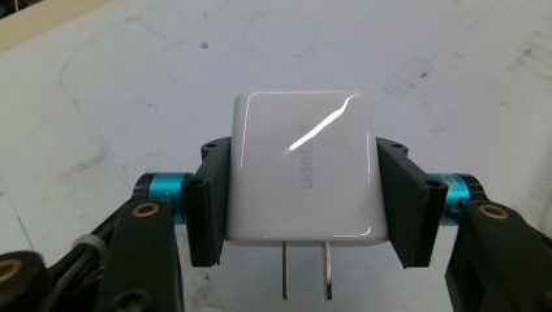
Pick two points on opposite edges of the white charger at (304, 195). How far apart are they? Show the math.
Real span ≈ 4.6 cm
Edge pixels: (229, 195), (382, 195)
Span in pixels = 382 - 229 = 153 px
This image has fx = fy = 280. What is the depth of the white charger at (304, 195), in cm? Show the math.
Distance = focal length * real span / span in pixels = 280 * 4.6 / 153 = 8.4 cm
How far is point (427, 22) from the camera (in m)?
0.193
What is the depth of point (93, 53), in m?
0.189
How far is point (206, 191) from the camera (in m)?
0.071
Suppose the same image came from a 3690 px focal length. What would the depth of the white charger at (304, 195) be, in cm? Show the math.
Distance = focal length * real span / span in pixels = 3690 * 4.6 / 153 = 110.9 cm
